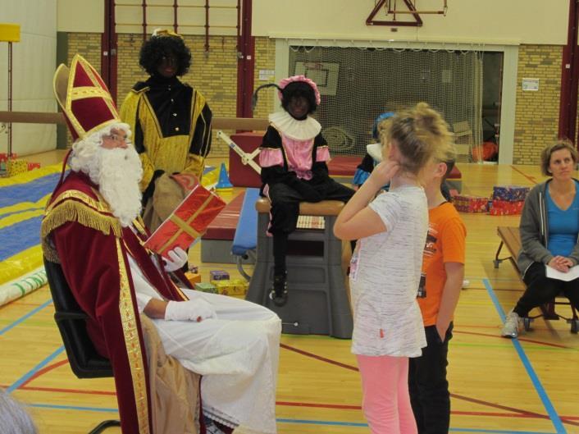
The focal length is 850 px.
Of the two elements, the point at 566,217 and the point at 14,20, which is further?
the point at 14,20

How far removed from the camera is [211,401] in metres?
3.26

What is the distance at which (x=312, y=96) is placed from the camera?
5.46 metres

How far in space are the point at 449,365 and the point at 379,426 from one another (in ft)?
6.89

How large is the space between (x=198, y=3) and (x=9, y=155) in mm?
5966

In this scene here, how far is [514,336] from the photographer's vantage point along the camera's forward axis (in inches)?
218

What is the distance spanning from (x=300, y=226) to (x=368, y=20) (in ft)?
41.8

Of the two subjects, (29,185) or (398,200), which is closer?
(398,200)

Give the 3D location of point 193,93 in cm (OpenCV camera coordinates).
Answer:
(-60, -77, 529)

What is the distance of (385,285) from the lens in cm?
290

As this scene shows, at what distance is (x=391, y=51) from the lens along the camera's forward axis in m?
17.8

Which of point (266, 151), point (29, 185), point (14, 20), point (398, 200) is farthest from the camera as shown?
point (14, 20)

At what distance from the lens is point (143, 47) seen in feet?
17.1

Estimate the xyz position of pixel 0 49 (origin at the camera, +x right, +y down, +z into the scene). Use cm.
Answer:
(-512, -296, 1508)

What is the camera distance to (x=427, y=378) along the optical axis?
334cm

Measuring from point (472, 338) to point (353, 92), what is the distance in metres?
12.9

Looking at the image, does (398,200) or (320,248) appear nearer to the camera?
(398,200)

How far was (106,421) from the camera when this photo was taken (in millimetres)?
3885

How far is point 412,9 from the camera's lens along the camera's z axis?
17219 mm

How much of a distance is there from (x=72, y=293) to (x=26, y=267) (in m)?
3.59

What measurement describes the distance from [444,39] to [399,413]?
15.3 meters

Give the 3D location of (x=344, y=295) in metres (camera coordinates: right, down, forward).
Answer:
(0.35, 0.50, 5.38)

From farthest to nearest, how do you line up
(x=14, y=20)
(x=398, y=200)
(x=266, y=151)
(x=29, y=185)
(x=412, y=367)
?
1. (x=14, y=20)
2. (x=29, y=185)
3. (x=266, y=151)
4. (x=412, y=367)
5. (x=398, y=200)
